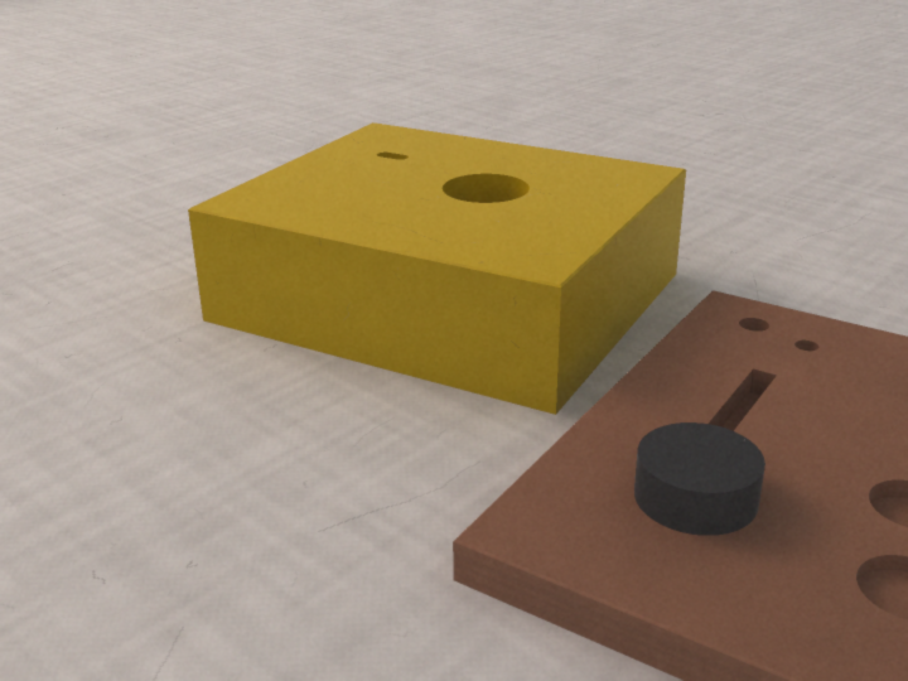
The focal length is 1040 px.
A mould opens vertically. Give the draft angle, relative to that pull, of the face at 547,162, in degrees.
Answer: 90 deg
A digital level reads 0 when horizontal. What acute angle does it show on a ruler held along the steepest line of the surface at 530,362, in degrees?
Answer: 90 deg
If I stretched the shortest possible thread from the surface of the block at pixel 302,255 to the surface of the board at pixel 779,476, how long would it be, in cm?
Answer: 1.2 cm
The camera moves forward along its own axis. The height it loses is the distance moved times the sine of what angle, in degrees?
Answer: 28 deg
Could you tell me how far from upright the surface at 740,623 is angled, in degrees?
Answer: 90 deg
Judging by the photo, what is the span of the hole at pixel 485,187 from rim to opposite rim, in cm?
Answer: 2.5 cm
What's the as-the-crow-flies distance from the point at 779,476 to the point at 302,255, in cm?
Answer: 12.9 cm
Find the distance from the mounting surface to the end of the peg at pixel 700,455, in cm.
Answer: 1.0 cm
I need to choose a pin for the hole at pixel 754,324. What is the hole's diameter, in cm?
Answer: 0.8 cm
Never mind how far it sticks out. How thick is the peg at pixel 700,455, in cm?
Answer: 2.4 cm
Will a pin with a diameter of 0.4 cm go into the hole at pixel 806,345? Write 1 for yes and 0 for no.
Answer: 1
